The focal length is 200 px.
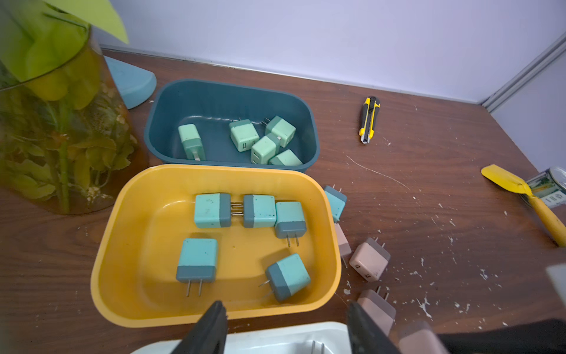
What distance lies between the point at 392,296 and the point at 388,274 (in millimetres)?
29

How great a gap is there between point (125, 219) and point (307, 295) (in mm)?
225

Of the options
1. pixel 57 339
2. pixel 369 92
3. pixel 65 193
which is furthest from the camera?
pixel 369 92

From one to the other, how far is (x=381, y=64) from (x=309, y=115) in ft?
1.182

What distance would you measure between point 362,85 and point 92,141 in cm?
61.7

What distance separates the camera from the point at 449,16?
0.465 meters

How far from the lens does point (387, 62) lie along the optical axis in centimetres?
54.1

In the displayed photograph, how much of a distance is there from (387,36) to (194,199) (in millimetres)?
569

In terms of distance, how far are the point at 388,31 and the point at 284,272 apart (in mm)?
571

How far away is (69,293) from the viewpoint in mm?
216

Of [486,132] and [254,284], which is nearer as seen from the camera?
[254,284]

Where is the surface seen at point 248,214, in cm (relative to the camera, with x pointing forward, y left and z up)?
(27.1, 4.7, -3.0)

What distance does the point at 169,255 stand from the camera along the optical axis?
0.251 metres

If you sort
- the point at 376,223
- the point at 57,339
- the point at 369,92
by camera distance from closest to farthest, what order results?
1. the point at 57,339
2. the point at 376,223
3. the point at 369,92

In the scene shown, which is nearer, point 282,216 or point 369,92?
point 282,216

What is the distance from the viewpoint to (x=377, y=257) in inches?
11.15

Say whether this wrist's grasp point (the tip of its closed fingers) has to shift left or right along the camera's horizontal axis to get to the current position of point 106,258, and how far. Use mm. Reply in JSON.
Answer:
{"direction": "left", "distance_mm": 169}

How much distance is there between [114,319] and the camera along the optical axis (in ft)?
0.547

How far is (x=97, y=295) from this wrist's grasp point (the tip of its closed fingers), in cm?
18.2

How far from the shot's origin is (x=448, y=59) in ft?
1.799

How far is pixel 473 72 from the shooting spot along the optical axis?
1.917ft

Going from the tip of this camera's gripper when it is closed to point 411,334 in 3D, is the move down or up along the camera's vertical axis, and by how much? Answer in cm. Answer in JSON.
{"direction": "down", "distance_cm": 5.8}

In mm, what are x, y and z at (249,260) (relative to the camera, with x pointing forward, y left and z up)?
(268, 45, -86)

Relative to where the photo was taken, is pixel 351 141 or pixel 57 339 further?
pixel 351 141

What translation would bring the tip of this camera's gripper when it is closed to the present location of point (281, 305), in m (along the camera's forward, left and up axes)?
(0.131, 0.002, -0.070)

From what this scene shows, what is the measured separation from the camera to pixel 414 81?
0.592 m

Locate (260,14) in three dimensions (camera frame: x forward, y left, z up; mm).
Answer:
(437, 50, 364)
